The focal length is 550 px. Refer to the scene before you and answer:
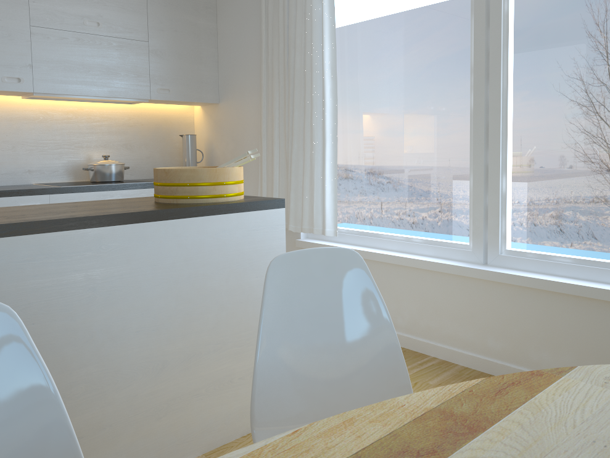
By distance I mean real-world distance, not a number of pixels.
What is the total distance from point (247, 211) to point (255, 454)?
146 cm

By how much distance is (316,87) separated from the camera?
3.42 m

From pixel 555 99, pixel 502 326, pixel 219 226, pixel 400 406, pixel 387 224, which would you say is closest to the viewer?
pixel 400 406

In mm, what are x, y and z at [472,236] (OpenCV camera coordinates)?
(891, 37, 2912)

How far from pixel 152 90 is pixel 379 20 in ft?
5.78

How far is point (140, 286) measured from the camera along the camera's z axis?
6.24ft

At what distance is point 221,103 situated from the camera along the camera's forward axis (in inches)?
171

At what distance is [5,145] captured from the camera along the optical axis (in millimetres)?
3706

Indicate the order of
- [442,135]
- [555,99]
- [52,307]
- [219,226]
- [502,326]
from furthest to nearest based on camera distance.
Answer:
[442,135], [502,326], [555,99], [219,226], [52,307]

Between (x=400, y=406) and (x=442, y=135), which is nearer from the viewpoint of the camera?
(x=400, y=406)

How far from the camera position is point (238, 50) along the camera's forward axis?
4.11 meters

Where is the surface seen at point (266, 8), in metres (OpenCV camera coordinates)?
(-0.27, -1.54, 3.74)

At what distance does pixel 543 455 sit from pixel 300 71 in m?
3.08

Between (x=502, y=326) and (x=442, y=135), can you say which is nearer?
(x=502, y=326)

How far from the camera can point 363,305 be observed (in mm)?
1412

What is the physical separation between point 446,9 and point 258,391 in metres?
2.40

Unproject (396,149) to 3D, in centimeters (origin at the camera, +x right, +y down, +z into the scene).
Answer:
(55, -47, 323)

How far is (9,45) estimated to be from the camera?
3.31 m

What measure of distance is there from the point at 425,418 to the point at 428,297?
7.42 ft

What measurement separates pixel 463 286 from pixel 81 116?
2.97 m

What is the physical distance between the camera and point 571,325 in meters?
2.51

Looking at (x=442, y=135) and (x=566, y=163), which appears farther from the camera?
(x=442, y=135)

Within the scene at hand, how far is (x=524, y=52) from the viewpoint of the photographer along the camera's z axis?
2599 mm
